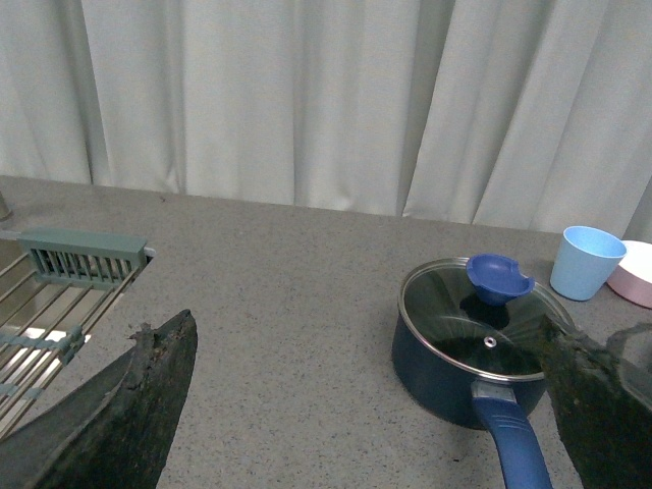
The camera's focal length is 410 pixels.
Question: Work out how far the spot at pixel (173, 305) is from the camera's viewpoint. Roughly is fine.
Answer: 0.51 m

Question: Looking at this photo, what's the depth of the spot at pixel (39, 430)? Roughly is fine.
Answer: 0.06 m

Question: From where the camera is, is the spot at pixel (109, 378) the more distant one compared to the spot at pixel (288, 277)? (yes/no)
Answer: no

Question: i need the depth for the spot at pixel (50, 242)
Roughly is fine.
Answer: 0.61 m

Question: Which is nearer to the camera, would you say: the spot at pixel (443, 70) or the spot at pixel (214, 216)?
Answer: the spot at pixel (443, 70)

